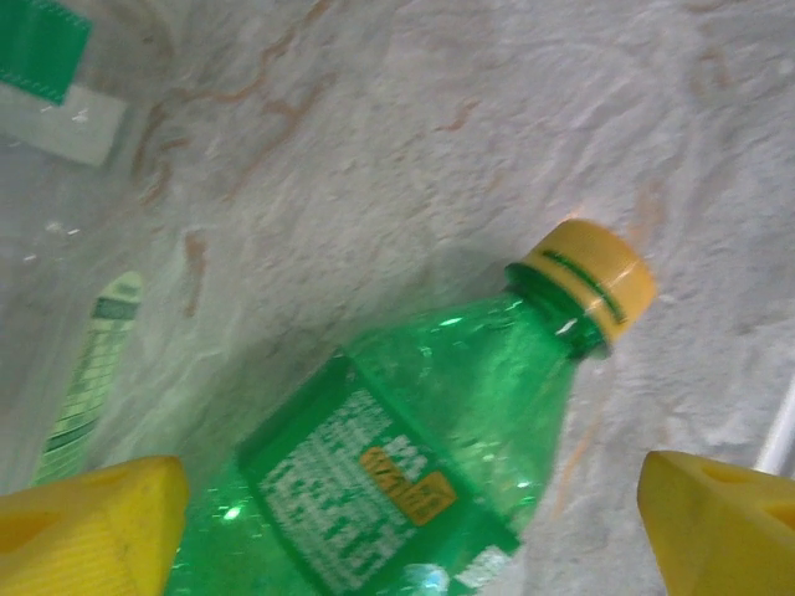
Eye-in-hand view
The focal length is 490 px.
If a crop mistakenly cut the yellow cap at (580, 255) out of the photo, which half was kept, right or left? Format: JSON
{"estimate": "left"}
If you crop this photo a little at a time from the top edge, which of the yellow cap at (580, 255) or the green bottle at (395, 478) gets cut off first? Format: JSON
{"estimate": "the yellow cap"}
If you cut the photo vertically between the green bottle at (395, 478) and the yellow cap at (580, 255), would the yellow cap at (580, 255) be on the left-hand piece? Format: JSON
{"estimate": "no"}
